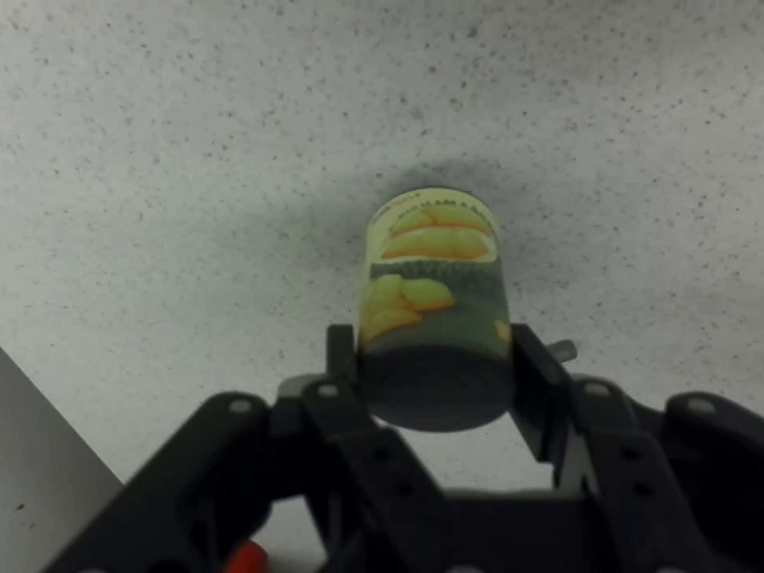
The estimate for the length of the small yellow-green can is 7.5 cm.
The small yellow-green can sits 14.7 cm from the camera.
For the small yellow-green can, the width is 4.1 cm.
